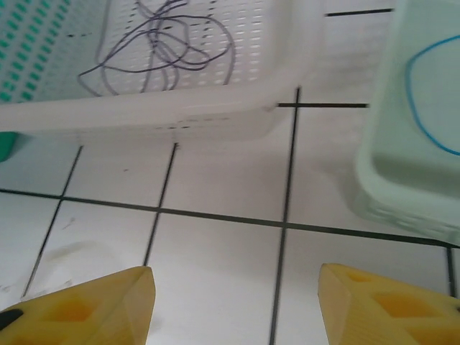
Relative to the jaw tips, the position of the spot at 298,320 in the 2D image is lower.
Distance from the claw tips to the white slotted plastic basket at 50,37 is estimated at 12 in.
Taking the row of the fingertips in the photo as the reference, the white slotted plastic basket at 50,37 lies above it.
